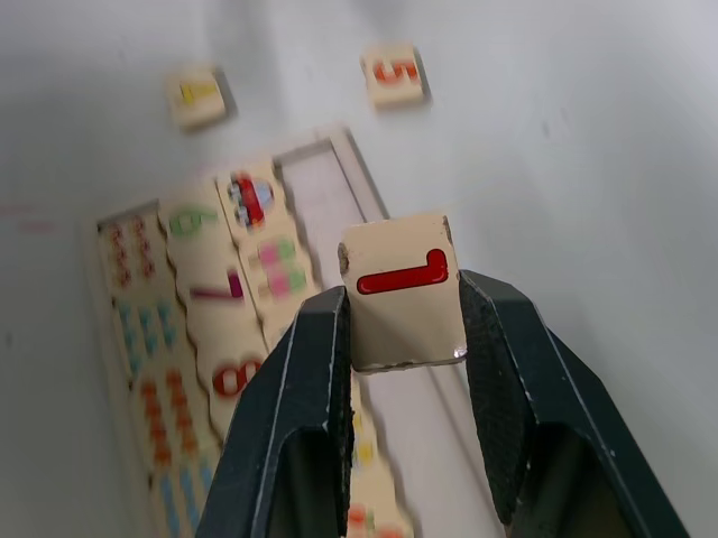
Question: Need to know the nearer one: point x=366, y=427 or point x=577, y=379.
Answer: point x=577, y=379

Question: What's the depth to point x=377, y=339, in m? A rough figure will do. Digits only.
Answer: 0.10

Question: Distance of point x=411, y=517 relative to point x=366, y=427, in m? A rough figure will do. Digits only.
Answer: 0.03

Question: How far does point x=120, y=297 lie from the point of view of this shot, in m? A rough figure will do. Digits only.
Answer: 0.18

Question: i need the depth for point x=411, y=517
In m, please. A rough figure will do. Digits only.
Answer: 0.15

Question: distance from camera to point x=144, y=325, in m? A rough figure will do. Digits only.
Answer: 0.18

